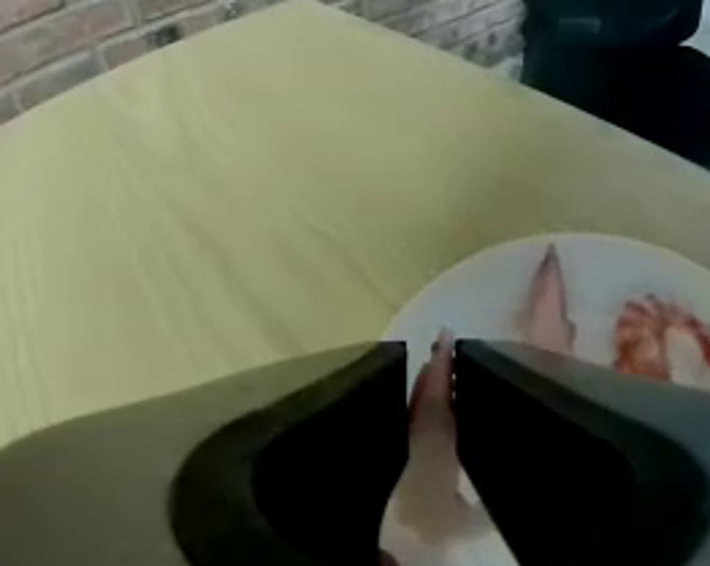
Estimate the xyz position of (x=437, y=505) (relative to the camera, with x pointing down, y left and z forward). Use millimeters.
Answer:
(71, -23, 129)

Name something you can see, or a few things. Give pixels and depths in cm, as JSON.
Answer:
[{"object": "held shrimp", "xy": [426, 450], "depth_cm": 12.3}]

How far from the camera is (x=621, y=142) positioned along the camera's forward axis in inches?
7.18

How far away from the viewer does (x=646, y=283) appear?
0.131 m

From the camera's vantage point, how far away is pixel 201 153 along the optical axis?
0.742 ft

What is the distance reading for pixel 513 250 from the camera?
147 mm

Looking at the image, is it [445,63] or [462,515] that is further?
[445,63]

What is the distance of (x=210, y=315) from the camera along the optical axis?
16.9cm

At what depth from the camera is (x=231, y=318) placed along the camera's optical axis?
16.6 cm

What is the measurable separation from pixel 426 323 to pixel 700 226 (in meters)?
0.135

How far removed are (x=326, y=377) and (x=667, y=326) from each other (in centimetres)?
11.6

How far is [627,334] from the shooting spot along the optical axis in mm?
128

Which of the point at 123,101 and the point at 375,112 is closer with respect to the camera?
the point at 375,112

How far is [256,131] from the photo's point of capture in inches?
9.12

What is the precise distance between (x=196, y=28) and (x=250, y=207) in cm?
44.4

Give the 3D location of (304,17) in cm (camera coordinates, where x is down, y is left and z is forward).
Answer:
(-23.9, 5.5, 32.3)

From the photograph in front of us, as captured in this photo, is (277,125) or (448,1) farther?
(448,1)

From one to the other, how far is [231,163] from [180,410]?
165 mm
